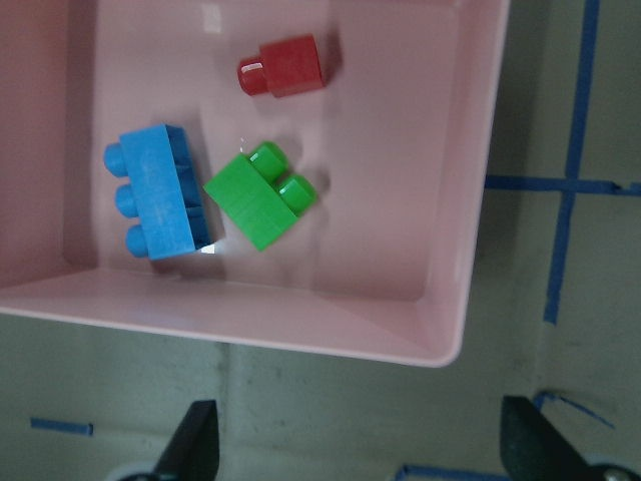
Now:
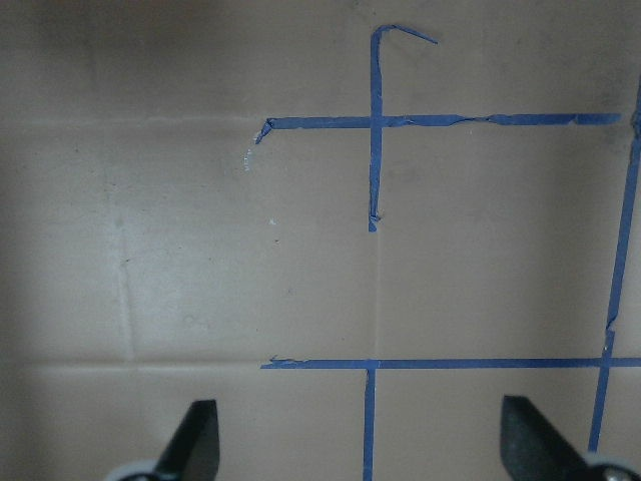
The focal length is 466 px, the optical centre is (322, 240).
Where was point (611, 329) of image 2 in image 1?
out of view
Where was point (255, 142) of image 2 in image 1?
out of view
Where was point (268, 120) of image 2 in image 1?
[407, 466]
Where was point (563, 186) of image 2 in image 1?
out of view
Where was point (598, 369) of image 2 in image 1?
out of view
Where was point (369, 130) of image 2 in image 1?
out of view
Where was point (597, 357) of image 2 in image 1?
out of view
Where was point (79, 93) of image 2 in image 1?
hidden
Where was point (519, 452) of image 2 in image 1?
on the gripper
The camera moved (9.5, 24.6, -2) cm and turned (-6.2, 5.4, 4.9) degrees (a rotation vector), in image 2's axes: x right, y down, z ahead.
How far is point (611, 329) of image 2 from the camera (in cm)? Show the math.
Same point in image 1: out of view, so can't triangulate
Estimated depth ≈ 46.7 cm
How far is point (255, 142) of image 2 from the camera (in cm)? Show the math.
Same point in image 1: out of view, so can't triangulate
Estimated depth ≈ 42.8 cm
